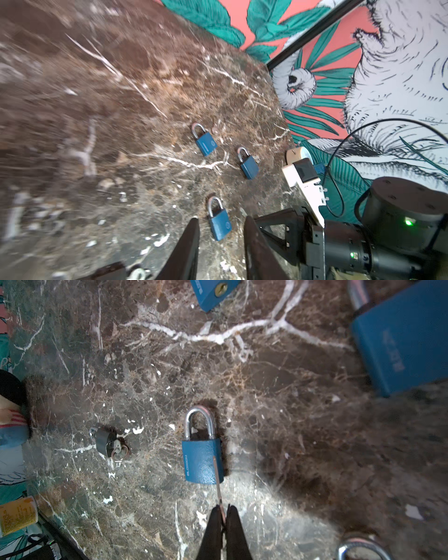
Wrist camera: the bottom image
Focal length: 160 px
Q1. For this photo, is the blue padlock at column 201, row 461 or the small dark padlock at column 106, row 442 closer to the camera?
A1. blue padlock

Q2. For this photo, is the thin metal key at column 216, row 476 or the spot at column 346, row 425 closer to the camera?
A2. spot at column 346, row 425

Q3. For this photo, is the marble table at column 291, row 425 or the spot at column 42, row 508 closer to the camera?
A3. marble table at column 291, row 425

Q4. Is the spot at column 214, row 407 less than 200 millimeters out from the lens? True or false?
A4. true

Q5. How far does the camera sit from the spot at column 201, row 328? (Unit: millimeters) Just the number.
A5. 135

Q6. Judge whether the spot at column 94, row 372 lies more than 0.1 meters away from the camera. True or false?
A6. true

